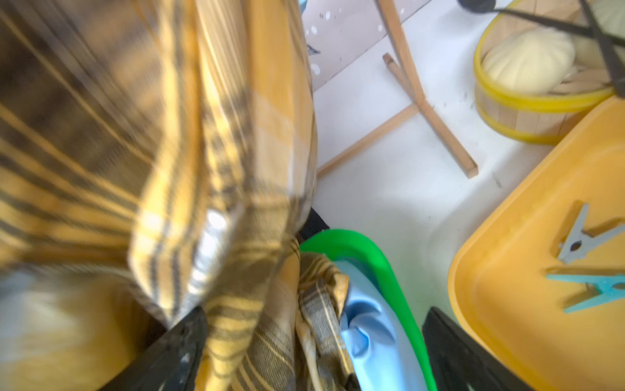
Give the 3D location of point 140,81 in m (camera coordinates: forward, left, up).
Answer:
(0.074, 0.058, 0.035)

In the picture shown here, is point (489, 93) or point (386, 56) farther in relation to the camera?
point (386, 56)

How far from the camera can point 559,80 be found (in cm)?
22.6

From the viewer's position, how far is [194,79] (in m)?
0.068

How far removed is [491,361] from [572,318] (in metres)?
0.223

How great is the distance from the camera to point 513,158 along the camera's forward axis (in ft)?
0.842

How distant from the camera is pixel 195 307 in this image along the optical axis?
88mm

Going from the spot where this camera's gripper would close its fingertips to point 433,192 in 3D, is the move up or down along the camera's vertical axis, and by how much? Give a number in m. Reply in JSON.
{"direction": "up", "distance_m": 0.052}

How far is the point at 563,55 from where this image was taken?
0.217m

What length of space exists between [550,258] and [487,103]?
0.168 metres

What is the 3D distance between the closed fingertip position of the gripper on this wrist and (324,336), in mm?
92

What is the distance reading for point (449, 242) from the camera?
264mm

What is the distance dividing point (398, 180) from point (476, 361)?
11.22 inches

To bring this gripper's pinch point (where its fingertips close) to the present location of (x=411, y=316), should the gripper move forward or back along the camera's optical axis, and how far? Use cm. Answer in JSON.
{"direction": "forward", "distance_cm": 10.2}

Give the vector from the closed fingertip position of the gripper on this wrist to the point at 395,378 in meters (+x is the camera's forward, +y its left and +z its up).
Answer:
(0.049, -0.054, -0.063)

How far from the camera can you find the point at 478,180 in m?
0.270

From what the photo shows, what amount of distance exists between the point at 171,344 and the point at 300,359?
134 millimetres

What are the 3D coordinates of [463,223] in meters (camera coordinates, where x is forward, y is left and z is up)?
(0.262, -0.180, -0.034)

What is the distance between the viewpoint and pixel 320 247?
9.98 inches

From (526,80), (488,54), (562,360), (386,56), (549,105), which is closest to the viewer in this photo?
(562,360)

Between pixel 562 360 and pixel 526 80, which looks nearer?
pixel 562 360

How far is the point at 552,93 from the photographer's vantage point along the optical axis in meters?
0.237

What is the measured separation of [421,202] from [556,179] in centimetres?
12.7

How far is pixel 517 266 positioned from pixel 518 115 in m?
0.148

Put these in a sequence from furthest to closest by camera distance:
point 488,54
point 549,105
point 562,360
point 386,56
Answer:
1. point 386,56
2. point 488,54
3. point 549,105
4. point 562,360

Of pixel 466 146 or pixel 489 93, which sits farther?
pixel 466 146

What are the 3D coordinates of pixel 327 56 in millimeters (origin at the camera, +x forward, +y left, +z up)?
(524, -36, 304)
